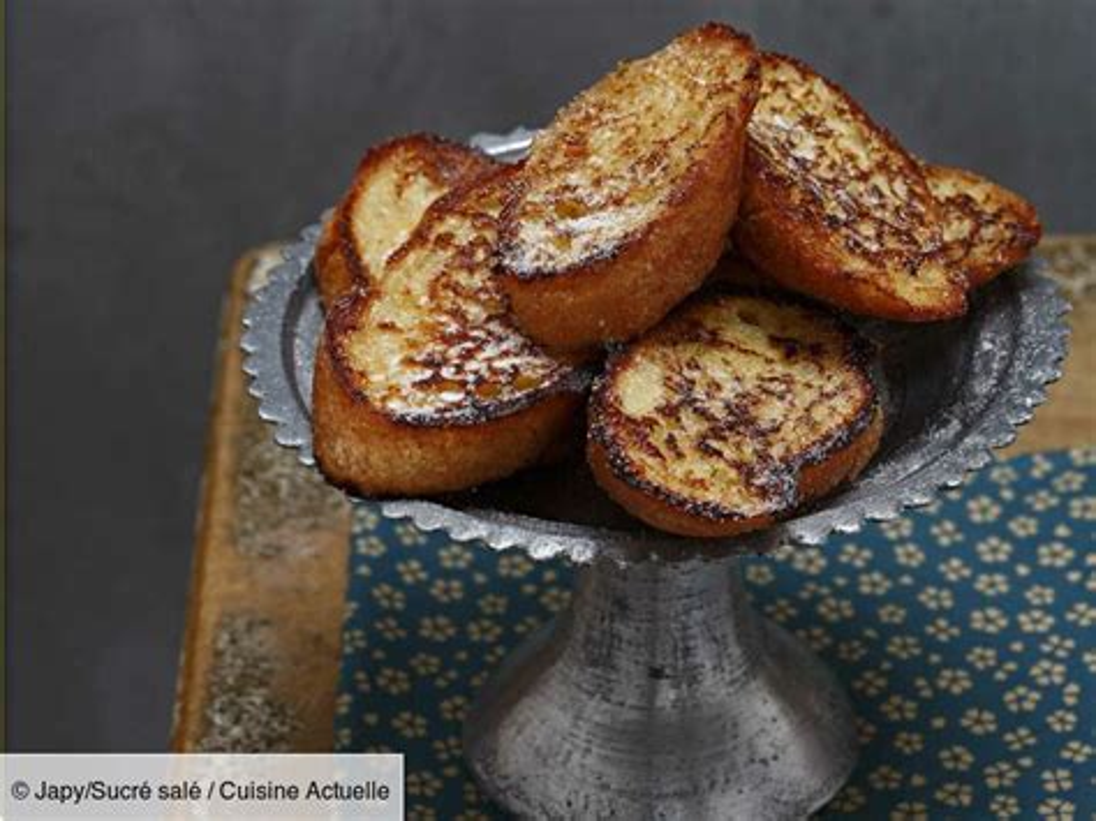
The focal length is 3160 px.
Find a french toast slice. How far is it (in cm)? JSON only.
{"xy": [630, 193], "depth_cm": 83.1}
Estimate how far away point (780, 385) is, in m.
0.839
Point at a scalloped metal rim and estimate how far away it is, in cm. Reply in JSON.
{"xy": [650, 546], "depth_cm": 79.7}
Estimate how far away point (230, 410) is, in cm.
108.8
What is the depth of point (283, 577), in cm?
101.7
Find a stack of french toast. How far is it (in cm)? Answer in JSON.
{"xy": [646, 294], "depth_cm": 81.6}
